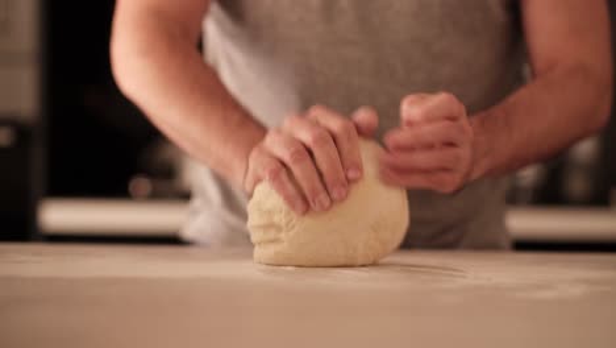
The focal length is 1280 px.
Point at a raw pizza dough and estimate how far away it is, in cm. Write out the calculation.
Location: (331, 227)
Opposite edges: (252, 240), (407, 207)
Size in the image = √((407 - 252)² + (240 - 207)²) = 158 px
True size ≈ 16.5 cm
Distance from the camera = focal length · true size / size in the image = 1280 · 16.5 / 158 = 133.7 cm
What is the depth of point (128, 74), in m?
1.621
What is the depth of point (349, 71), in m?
1.712
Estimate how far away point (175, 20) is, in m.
1.656
